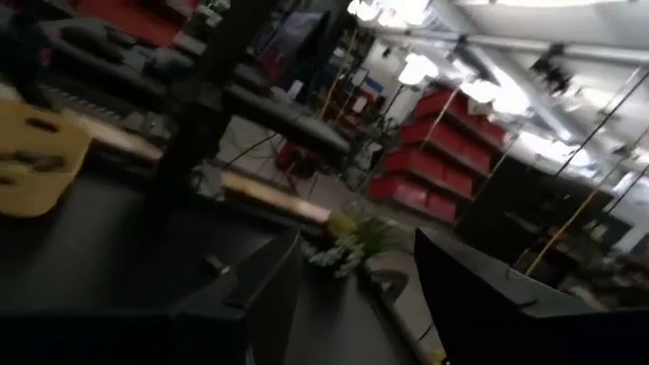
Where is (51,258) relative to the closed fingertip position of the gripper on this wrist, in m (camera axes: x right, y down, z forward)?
(-0.269, 0.051, 0.195)

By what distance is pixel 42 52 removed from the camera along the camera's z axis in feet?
1.115

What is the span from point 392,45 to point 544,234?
3.336m

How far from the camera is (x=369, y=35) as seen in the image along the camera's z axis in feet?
15.724

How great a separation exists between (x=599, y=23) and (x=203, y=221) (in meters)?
4.248

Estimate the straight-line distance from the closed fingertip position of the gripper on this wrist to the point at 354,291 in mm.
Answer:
475

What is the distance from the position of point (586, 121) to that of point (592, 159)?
0.523 m

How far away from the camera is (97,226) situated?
369mm

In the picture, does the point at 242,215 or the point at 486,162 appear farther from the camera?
the point at 486,162

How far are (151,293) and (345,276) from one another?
33.1 cm

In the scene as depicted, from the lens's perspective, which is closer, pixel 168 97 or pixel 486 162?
pixel 168 97

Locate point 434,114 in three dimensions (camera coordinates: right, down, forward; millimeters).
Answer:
(1028, -672, 3162)

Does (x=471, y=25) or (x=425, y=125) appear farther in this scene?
(x=471, y=25)

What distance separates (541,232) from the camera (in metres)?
2.754

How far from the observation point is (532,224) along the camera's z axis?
9.501 feet

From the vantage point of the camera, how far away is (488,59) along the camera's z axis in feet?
15.117

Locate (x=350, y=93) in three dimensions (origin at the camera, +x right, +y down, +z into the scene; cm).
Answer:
(33.9, -134.2, 490.7)

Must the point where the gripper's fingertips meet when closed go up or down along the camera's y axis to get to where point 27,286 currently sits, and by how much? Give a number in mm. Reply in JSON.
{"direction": "down", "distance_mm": 67}

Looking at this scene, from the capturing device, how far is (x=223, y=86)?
1.612 ft

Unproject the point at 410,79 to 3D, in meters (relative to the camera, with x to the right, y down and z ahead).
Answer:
(1.222, -1.544, 4.862)

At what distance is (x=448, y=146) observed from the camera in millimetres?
3293

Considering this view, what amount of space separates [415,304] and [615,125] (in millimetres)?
3730

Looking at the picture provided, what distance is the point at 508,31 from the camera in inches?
163.80

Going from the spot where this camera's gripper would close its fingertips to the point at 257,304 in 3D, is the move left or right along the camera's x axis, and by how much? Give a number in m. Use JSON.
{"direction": "left", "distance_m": 0.025}

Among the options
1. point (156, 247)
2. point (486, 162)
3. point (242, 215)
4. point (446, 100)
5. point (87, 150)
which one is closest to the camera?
point (156, 247)

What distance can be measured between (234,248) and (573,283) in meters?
2.792

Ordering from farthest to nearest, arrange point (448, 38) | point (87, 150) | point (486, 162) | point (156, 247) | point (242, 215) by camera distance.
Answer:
point (448, 38)
point (486, 162)
point (242, 215)
point (87, 150)
point (156, 247)
